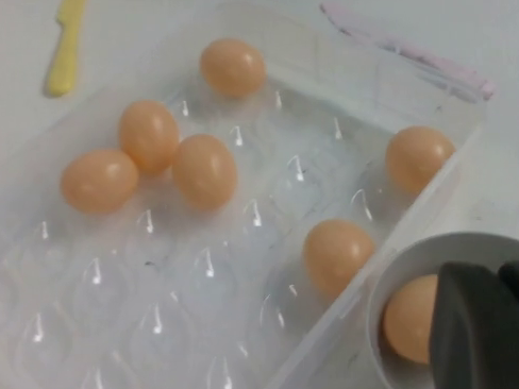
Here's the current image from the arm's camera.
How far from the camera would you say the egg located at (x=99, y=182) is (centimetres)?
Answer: It's about 42.3 centimetres away.
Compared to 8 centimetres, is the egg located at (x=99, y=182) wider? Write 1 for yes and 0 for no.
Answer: 0
